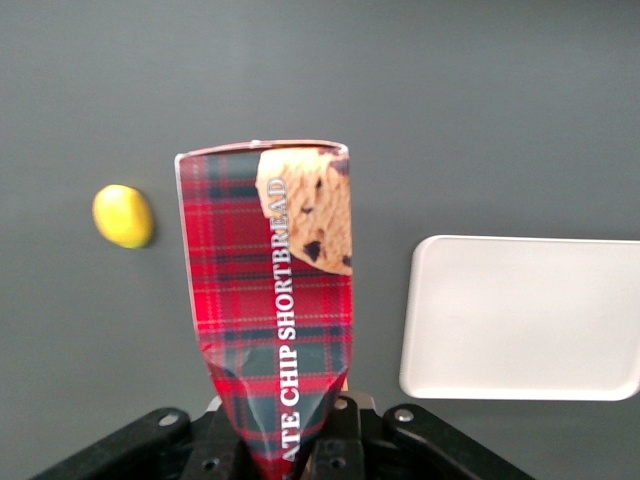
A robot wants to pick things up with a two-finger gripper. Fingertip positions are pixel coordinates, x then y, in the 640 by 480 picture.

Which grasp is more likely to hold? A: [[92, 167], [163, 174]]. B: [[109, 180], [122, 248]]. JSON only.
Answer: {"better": "B", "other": "misses"}

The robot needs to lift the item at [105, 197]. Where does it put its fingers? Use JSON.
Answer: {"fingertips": [[94, 221], [158, 205]]}

